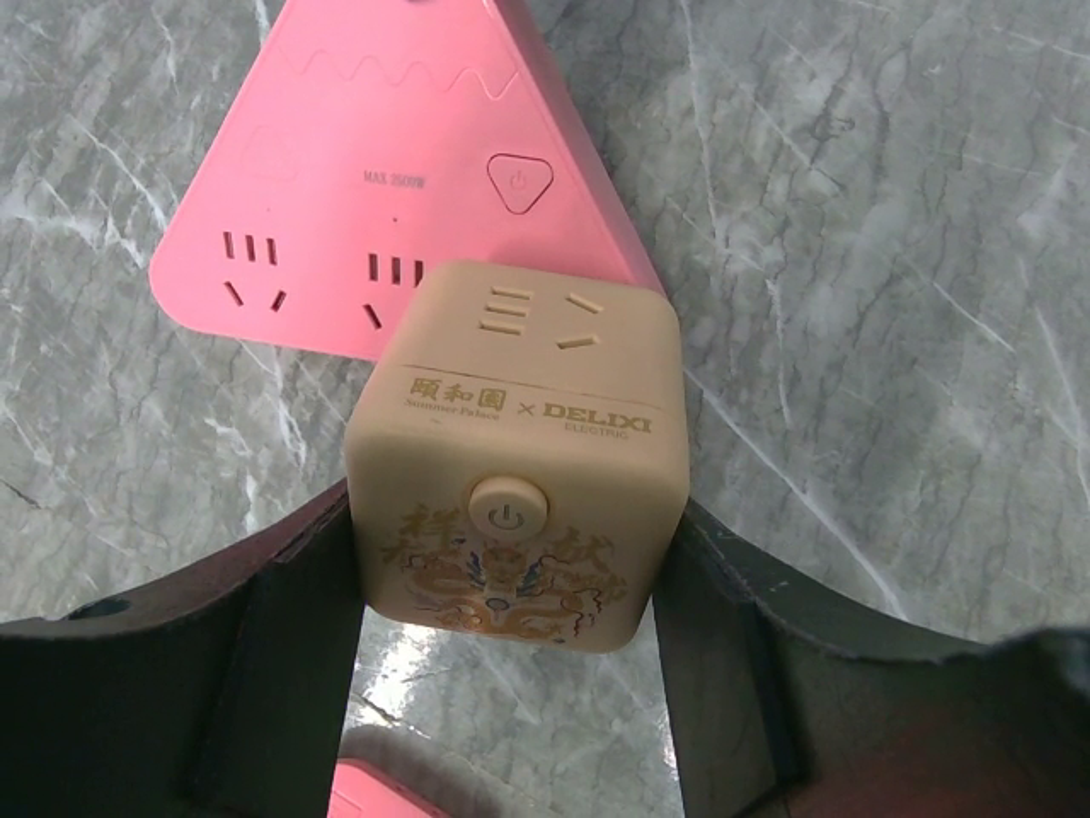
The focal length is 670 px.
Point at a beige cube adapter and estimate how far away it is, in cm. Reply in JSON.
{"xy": [516, 442], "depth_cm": 10.5}
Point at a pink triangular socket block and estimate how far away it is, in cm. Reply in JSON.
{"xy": [399, 137], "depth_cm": 16.3}
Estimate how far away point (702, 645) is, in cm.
10.1
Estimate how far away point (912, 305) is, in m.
0.20
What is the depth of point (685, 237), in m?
0.21
